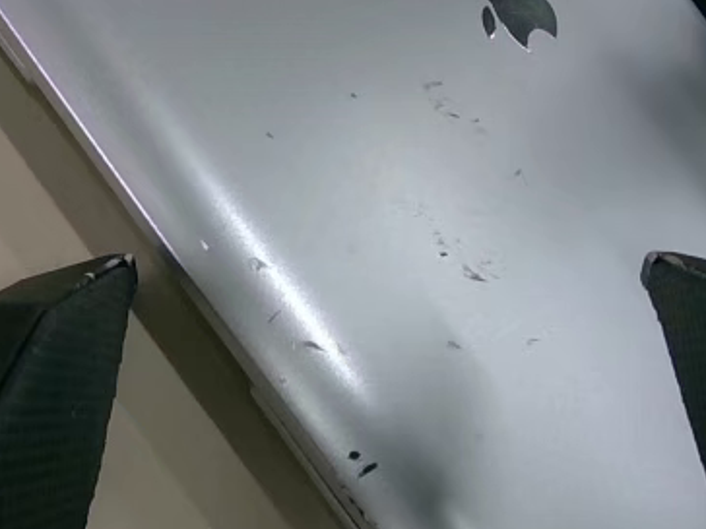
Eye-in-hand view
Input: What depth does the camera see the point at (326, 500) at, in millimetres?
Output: The point at (326, 500) sits about 104 millimetres away.
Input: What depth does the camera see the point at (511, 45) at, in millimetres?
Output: The depth is 149 millimetres.
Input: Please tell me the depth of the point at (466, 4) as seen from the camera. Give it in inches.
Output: The depth is 5.7 inches.
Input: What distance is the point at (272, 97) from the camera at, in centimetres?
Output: 11.2 centimetres or so.
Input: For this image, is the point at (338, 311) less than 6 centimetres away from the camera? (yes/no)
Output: no
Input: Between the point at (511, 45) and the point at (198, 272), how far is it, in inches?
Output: My estimate is 3.3 inches.
